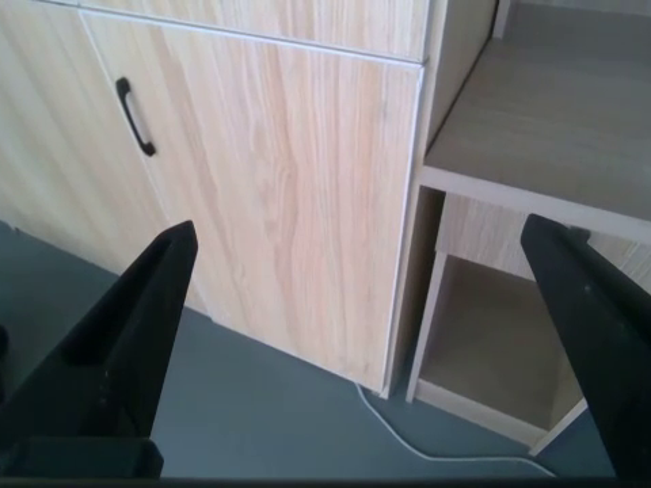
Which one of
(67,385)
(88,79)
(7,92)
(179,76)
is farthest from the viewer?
(7,92)

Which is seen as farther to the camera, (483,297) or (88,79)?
(483,297)

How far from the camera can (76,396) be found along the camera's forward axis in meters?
0.07

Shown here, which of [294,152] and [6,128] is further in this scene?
[6,128]

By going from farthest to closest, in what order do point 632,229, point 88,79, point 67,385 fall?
1. point 88,79
2. point 632,229
3. point 67,385

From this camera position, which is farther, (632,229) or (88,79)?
(88,79)

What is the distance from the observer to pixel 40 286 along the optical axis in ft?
4.30

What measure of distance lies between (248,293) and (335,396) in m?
0.35

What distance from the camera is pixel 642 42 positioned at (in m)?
0.63

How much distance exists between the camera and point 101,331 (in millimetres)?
89

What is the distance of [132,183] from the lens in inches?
30.53

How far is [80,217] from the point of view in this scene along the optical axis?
1.00m

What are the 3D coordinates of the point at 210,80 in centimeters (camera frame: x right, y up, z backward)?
(-13.5, 19.3, -52.7)

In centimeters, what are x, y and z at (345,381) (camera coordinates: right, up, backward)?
(4.8, -32.7, -105.3)

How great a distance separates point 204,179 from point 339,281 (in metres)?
0.26

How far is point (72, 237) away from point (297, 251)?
2.412 ft

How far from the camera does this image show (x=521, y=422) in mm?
858

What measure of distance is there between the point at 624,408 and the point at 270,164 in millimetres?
533

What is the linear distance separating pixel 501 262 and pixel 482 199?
4.38 inches

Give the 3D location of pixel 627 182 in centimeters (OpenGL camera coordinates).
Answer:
(30.7, 6.3, -45.8)

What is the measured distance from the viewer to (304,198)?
0.60 metres

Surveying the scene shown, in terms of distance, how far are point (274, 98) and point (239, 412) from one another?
0.78 meters

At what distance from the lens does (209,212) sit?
72.9cm
